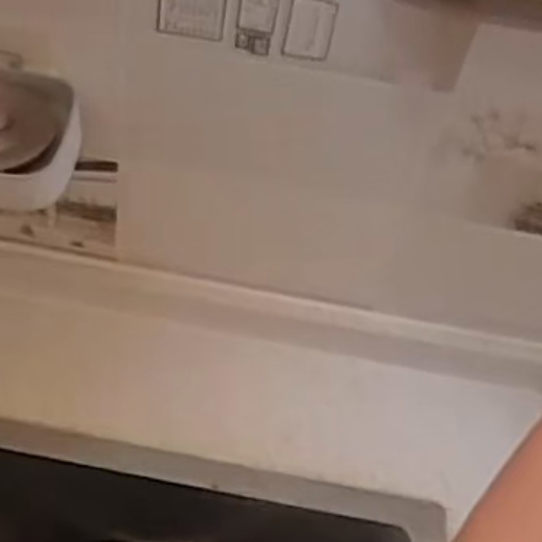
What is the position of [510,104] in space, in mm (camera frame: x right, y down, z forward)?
(138, -96, 547)

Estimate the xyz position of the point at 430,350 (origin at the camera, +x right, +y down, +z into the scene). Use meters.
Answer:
(0.123, 0.062, 0.721)

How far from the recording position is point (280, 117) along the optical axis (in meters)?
0.592

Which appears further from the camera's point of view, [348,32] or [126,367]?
[126,367]

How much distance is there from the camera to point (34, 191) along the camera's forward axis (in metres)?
0.531

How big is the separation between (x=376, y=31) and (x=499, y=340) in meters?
0.287

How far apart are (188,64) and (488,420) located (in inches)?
14.57

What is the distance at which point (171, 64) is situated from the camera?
0.558 meters

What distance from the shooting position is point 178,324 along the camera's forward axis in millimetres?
716

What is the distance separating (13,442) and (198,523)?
0.549 ft

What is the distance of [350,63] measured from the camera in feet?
1.803

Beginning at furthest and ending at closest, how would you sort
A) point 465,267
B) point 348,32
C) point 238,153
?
point 465,267 → point 238,153 → point 348,32

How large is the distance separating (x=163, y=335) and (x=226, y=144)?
18.0 centimetres

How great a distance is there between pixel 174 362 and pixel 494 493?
0.329 m

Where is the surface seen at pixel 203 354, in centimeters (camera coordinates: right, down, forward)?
(-5.4, 6.7, 72.5)

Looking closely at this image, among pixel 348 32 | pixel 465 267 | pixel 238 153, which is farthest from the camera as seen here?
pixel 465 267

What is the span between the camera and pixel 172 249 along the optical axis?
26.86 inches

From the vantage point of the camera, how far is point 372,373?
730 millimetres

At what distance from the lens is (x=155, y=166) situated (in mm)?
627

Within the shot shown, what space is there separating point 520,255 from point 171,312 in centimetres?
26.5

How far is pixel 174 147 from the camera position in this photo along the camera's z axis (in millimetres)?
614

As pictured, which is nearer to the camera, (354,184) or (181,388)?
(354,184)

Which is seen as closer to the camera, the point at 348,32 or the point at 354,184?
the point at 348,32
